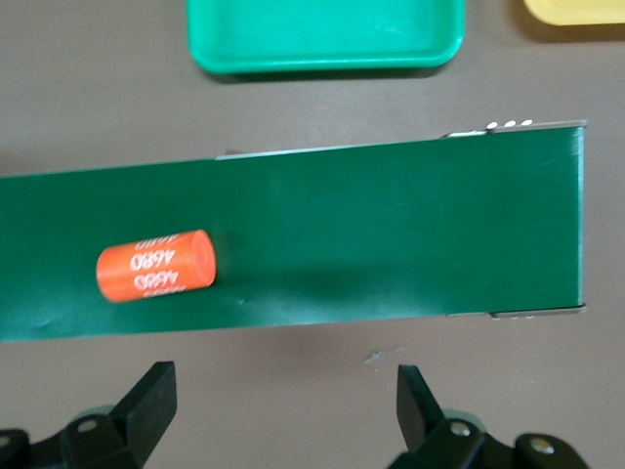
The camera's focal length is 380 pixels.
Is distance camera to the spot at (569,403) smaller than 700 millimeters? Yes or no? Yes.
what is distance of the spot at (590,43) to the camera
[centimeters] Approx. 35.5 centimeters.
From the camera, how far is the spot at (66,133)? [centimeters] Approx. 39.1 centimeters.
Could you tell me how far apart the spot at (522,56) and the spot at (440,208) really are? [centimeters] Approx. 18.4 centimeters.
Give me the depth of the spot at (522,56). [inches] Approx. 14.2 inches.
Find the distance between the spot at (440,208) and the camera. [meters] Approx. 0.315 meters.
